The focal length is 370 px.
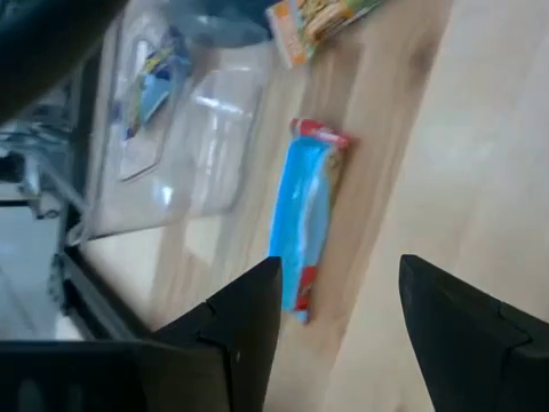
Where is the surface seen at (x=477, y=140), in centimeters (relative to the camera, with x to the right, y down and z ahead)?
(9.5, -3.1, 16.4)

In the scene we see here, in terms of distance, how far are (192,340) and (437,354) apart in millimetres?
53

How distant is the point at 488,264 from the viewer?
0.162 metres

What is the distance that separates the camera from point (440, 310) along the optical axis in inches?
2.97

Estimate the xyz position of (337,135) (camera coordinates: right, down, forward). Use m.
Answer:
(0.037, -0.040, 0.210)

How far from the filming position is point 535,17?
0.147 meters

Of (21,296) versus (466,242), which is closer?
(466,242)

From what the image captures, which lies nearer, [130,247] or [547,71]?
[547,71]

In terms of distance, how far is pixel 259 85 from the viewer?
0.873 feet

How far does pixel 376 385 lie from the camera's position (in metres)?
0.204

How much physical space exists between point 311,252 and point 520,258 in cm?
11.1

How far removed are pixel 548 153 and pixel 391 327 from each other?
4.52 inches

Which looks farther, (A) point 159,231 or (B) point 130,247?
(B) point 130,247

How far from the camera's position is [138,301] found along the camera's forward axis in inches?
15.77

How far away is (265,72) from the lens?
261 millimetres

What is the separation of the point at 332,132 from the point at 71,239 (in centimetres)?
42.2

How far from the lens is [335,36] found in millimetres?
218

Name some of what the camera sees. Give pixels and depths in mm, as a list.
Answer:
- bright blue bar (305, 218): 217 mm
